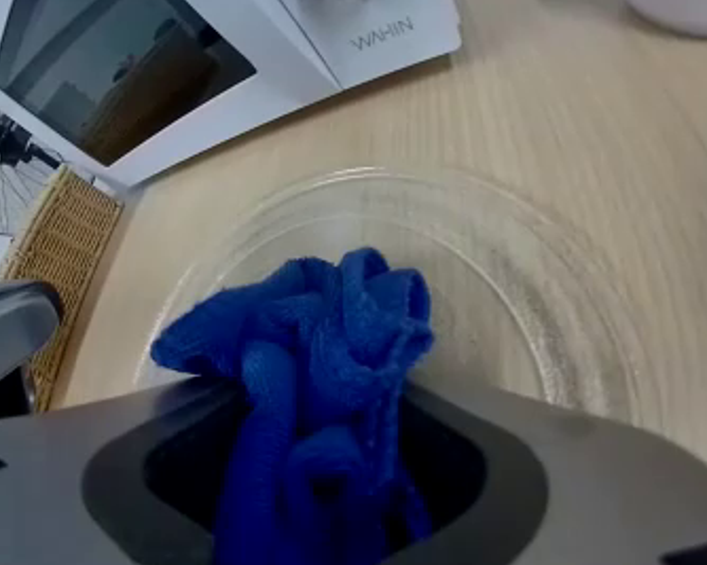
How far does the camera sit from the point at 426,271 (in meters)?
0.133

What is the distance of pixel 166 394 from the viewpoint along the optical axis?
82mm

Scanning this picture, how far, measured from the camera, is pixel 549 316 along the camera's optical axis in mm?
105

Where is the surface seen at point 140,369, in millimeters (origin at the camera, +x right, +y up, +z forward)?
(-148, -67, 200)

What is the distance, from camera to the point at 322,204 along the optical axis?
0.176 m

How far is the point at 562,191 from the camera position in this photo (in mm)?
116

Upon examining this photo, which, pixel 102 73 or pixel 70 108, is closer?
pixel 102 73

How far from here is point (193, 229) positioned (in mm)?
239

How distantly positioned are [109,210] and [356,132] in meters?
0.365

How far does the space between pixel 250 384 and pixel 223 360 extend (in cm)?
1.1

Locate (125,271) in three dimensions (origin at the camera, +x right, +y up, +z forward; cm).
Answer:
(-22.8, 0.3, 27.8)

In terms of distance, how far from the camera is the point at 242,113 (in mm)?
210

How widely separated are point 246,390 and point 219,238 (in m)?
0.157

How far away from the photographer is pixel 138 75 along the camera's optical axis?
17.8 cm

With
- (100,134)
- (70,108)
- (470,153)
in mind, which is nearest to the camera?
(470,153)

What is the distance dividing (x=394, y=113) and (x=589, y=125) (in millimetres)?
108

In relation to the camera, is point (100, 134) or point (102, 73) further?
point (100, 134)

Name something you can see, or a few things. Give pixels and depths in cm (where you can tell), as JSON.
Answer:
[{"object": "microwave", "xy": [164, 1], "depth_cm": 12.4}, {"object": "glass turntable plate", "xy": [536, 267]}, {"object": "bunched blue cloth", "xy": [316, 381], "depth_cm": 8.7}]
